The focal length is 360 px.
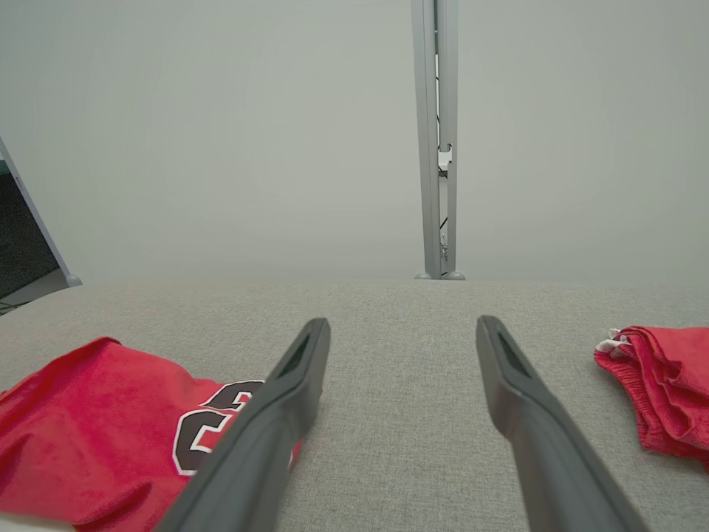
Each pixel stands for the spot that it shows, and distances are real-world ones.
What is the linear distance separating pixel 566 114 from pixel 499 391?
2.251 feet

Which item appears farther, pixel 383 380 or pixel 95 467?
pixel 383 380

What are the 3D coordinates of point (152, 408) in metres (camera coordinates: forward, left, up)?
(0.246, 0.132, -0.094)

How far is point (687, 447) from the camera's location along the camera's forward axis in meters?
0.187

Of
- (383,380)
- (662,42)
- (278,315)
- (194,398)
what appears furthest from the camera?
(662,42)

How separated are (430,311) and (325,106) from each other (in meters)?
0.493

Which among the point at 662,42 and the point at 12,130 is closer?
the point at 662,42

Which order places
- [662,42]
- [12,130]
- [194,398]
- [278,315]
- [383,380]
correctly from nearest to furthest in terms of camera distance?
[194,398] < [383,380] < [278,315] < [662,42] < [12,130]

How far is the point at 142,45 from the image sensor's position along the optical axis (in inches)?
30.04

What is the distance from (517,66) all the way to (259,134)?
495 millimetres

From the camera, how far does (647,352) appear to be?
227mm

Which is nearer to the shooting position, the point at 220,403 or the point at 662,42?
the point at 220,403

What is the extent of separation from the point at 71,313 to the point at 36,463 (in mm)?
380

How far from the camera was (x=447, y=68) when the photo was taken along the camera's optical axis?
2.092ft

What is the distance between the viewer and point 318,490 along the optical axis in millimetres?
220

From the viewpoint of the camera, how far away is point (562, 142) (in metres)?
0.623

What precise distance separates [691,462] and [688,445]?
0.017 metres

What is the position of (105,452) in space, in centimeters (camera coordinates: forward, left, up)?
(22.4, 15.0, -11.3)

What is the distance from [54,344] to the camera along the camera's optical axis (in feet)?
1.447

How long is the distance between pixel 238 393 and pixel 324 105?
1.965 ft

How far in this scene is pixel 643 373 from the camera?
22.0cm

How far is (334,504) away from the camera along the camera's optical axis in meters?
0.211

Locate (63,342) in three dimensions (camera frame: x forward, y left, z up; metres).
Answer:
(0.445, 0.335, -0.089)
